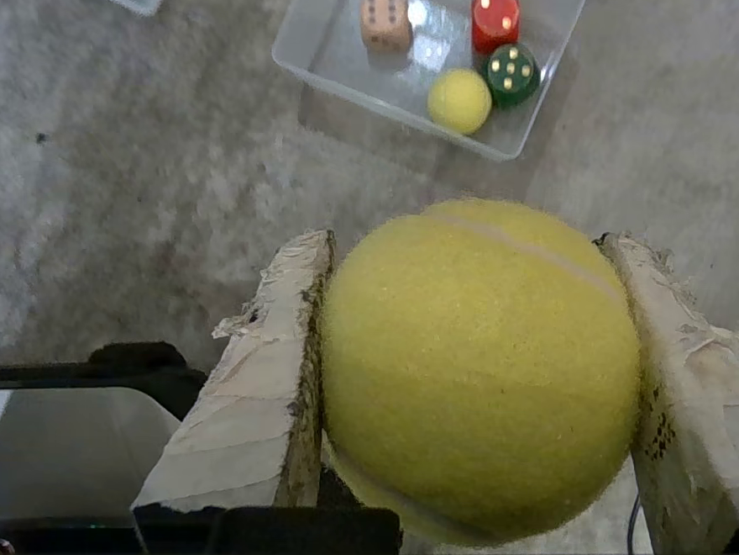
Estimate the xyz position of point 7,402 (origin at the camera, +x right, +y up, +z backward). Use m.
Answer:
(-0.243, -0.084, -0.383)

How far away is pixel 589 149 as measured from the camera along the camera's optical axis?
0.56m

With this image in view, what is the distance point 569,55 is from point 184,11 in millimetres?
433

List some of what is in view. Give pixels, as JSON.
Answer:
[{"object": "clear box", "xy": [503, 128]}]

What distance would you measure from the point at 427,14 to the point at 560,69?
0.513 feet

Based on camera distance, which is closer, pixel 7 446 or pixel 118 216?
pixel 7 446

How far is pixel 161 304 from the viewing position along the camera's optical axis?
63.6 cm

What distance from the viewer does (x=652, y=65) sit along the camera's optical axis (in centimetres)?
55.0

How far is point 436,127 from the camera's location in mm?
507

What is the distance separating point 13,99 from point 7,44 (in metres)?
0.07

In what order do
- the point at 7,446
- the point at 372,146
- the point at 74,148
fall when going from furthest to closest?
the point at 74,148 → the point at 372,146 → the point at 7,446

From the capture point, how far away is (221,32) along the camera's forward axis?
24.52 inches

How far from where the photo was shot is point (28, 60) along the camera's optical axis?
2.165 ft

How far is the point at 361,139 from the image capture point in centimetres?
59.8

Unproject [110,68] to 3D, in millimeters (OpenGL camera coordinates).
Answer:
(-294, 238, -644)

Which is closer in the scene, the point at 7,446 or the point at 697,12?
the point at 7,446

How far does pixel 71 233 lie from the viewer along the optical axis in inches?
25.69

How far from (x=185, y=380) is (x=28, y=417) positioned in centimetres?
9.9
